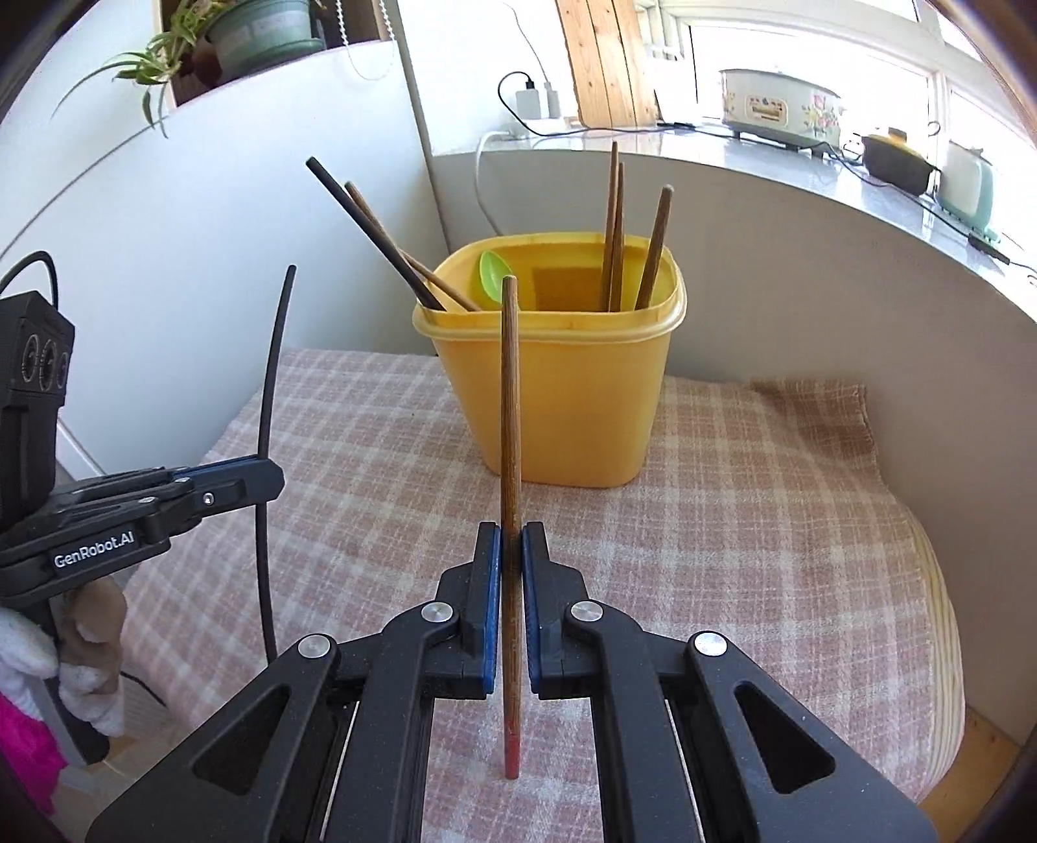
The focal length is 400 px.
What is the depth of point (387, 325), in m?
0.538
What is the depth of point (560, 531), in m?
0.243
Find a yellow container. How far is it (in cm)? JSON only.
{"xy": [588, 370], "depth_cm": 18.4}
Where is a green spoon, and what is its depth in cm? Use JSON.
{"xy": [494, 268], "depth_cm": 25.0}
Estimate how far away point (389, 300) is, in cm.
52.2
